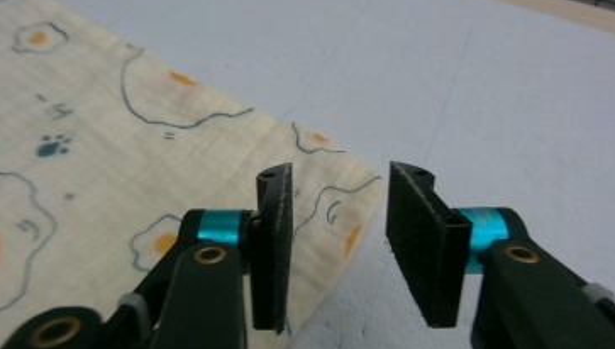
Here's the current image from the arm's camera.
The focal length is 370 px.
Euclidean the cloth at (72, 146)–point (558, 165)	9.0 in.
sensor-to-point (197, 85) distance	7.7 in.
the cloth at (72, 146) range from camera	6.6 in.
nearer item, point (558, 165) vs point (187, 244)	Point (187, 244).
